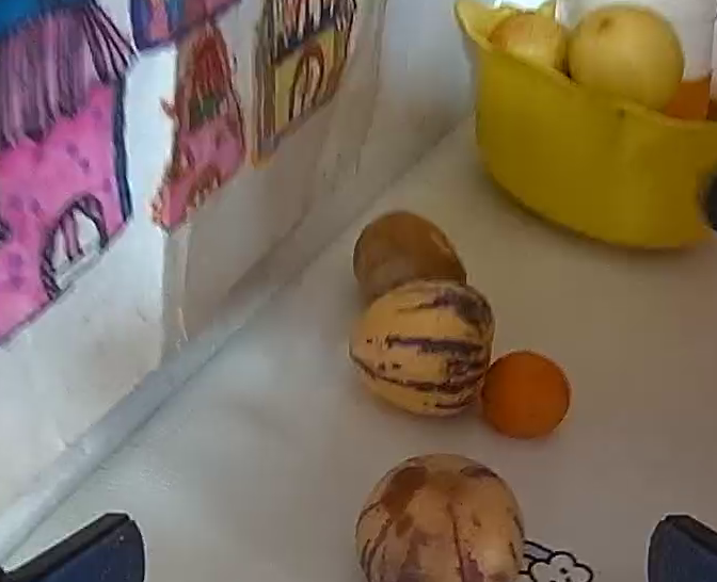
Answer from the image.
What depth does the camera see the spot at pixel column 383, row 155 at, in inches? Approximately 16.6 in.
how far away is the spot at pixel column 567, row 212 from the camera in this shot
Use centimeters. The camera is 41.9 cm from the spot at pixel column 567, row 212.
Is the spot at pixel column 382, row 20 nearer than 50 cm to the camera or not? yes
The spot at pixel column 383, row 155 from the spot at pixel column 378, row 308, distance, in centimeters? Looks like 15.5 cm.
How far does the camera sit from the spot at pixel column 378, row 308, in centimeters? Close to 28.7 cm.
